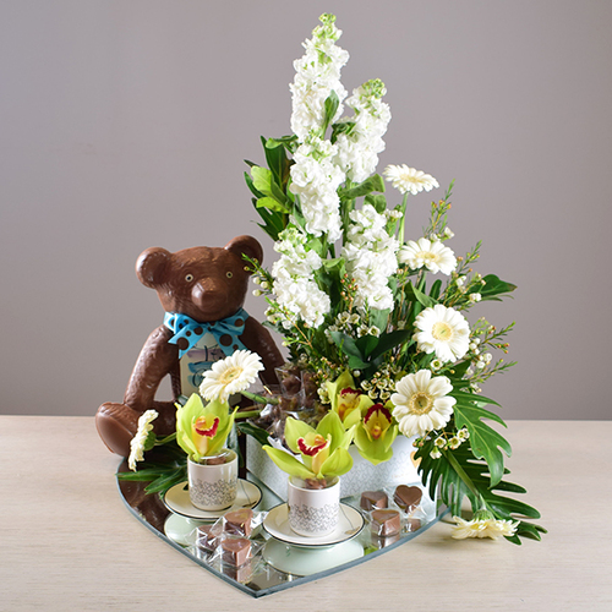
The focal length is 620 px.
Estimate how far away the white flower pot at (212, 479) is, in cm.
83.2
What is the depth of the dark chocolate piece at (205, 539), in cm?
77.0
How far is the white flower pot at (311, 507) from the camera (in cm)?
75.5
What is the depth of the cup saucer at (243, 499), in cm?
86.5
